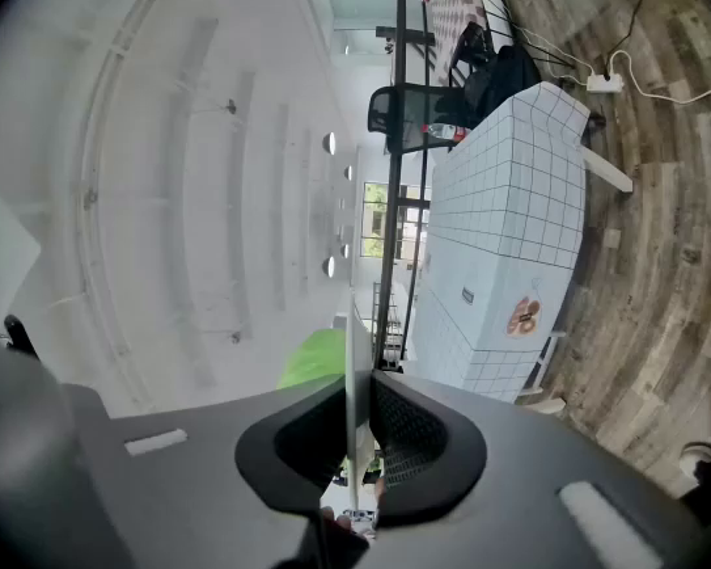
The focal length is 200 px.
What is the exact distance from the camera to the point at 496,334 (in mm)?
523

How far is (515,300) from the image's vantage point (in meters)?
0.483

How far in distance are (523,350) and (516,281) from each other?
0.266m

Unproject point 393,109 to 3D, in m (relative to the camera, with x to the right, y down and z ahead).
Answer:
(0.215, -1.038, 0.921)

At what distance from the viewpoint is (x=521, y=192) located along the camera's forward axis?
39.2 centimetres

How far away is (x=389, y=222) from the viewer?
1312 millimetres

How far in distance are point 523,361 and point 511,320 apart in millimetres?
196

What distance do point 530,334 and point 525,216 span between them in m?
0.382

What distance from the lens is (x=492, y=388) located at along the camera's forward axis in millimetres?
587

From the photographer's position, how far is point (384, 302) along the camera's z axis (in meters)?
1.471

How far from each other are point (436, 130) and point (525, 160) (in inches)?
21.19

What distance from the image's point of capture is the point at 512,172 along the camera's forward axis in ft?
1.254

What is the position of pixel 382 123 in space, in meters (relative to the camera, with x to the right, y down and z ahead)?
(0.154, -0.948, 0.961)

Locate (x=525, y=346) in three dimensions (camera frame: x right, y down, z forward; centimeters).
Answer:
(56.5, 21.7, 52.3)

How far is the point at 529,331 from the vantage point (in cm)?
50.5

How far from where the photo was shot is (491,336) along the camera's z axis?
52.7 centimetres
